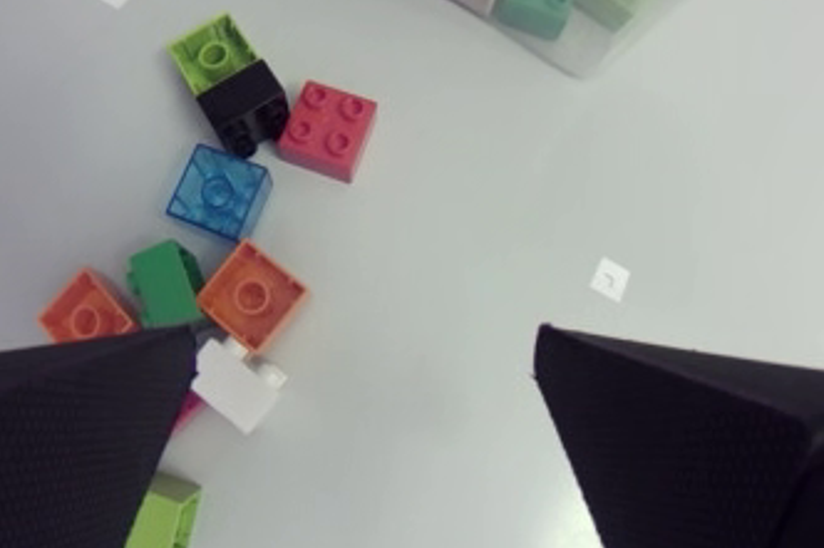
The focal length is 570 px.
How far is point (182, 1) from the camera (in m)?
0.264
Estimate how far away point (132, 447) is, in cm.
8.4
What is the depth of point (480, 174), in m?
0.242
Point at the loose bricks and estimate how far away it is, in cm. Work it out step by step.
Position in the image: (251, 293)
Opposite edges: (217, 268), (281, 323)
Apparent size = √((281 − 217)² + (323 − 268)²) = 84 px
Physical size ≈ 3.2 cm
Distance = focal length × physical size ÷ apparent size = 570 × 3.2 ÷ 84 = 21.7 cm
